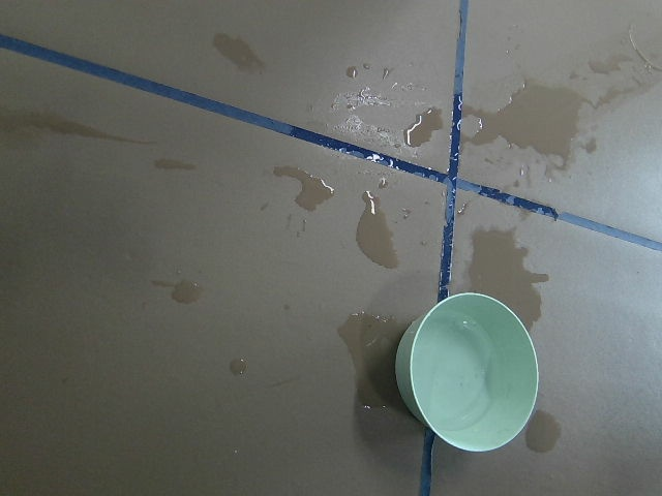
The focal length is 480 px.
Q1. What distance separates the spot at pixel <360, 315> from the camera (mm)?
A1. 396 mm.

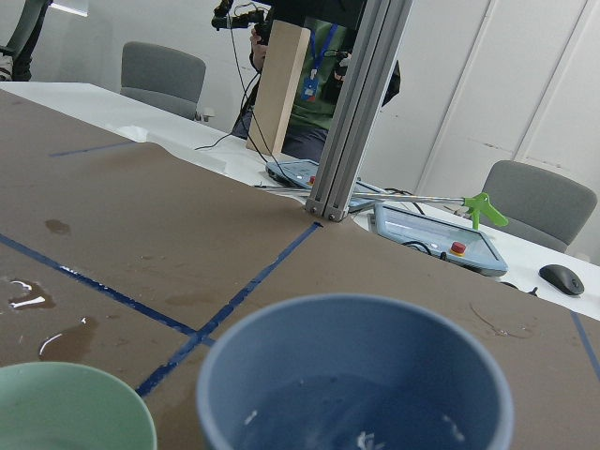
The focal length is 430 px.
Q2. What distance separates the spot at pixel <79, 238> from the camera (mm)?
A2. 469 mm.

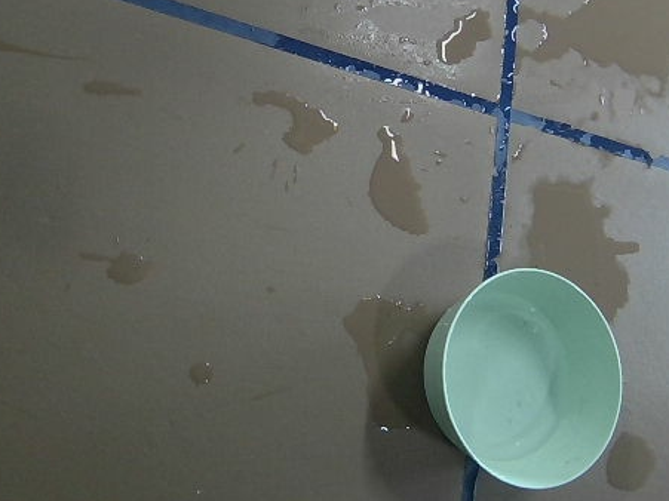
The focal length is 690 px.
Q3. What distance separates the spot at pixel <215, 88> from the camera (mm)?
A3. 392 mm.

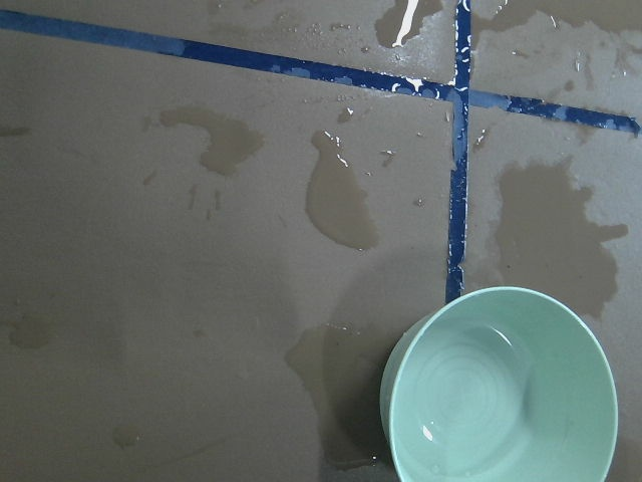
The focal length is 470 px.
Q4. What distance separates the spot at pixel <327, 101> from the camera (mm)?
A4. 260 mm.

